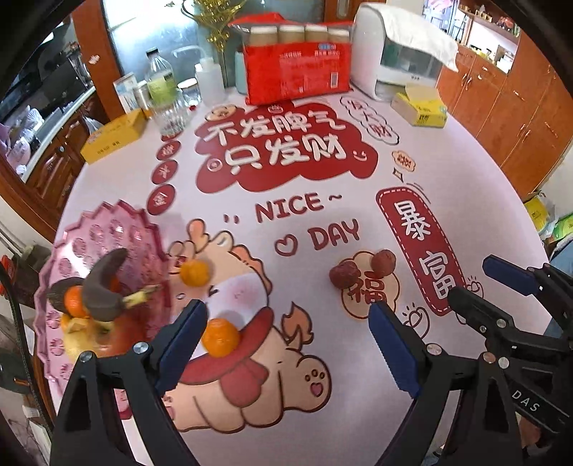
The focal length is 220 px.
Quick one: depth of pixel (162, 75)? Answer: Roughly 347 mm
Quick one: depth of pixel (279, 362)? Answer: Roughly 207 mm
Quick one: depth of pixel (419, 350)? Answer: Roughly 67 mm
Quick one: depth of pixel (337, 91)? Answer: Roughly 468 mm
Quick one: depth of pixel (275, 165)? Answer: Roughly 338 mm
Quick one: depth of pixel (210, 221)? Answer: Roughly 288 mm
